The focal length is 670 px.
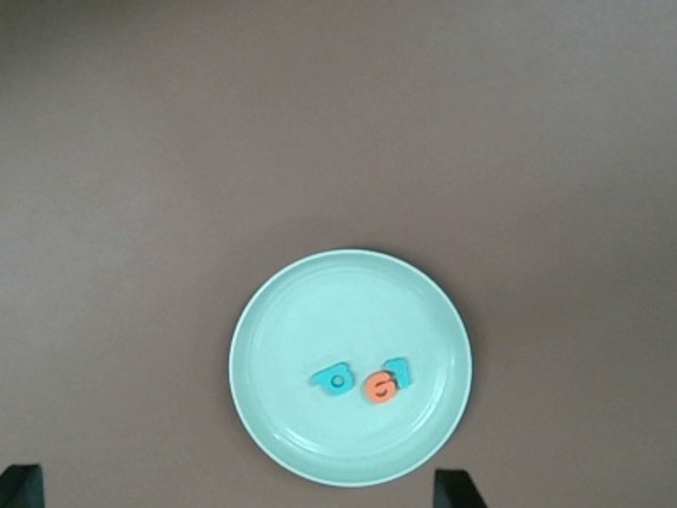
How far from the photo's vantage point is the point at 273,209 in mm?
565

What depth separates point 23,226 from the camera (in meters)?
0.562

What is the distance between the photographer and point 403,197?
567 millimetres

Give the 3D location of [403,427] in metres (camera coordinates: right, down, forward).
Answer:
(0.055, 0.148, 0.577)

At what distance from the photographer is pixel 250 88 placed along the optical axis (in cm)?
55.6

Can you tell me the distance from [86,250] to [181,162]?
4.46 inches

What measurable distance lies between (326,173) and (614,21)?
26.6 centimetres

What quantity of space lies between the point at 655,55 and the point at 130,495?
585mm

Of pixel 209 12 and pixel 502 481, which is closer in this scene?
pixel 209 12

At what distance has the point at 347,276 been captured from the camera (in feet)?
1.850

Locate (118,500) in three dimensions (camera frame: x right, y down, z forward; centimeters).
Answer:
(-19.7, 22.0, 58.4)

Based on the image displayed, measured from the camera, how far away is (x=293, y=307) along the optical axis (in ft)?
1.859

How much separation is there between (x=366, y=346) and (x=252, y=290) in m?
0.108

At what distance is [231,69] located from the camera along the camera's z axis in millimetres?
555

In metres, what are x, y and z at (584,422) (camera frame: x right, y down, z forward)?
(0.209, 0.144, 0.586)

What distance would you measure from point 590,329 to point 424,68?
26.1cm

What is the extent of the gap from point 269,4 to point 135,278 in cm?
25.9

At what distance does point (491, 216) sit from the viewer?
57.0cm

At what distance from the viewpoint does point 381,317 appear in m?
0.570
